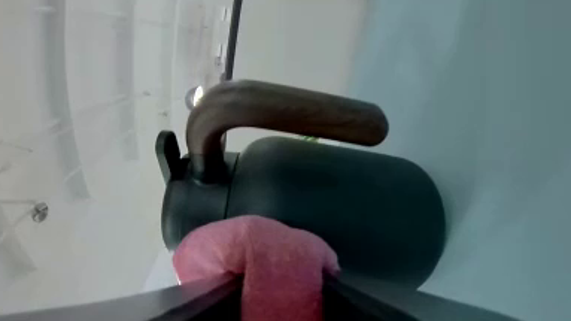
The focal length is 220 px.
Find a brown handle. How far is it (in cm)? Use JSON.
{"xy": [291, 111], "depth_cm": 10.9}
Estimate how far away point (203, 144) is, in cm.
12.7
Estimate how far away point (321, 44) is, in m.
0.411
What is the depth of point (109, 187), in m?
3.206
